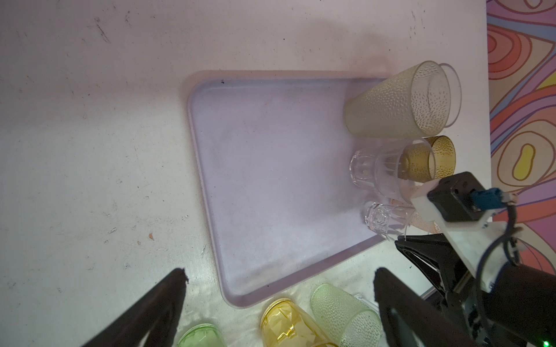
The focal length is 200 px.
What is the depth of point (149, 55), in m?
0.20
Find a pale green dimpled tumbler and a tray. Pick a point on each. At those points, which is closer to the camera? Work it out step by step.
Pale green dimpled tumbler: at (350, 323), depth ≈ 23.8 cm
Tray: at (275, 143), depth ≈ 26.6 cm
Depths: 23.8 < 26.6
Closer: pale green dimpled tumbler
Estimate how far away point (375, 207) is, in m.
0.35
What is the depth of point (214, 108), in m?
0.23
